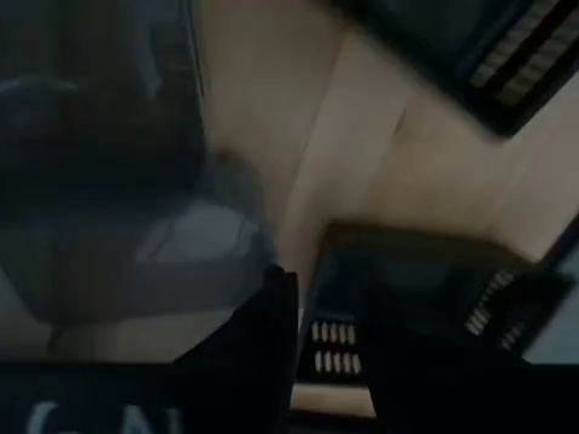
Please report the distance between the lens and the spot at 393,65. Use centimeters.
21.9 cm
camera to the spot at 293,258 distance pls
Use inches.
10.9 in
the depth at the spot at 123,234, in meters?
0.254 m
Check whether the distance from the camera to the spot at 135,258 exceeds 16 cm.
yes
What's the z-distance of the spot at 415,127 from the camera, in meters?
0.238 m
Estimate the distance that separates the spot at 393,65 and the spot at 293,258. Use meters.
0.141 m
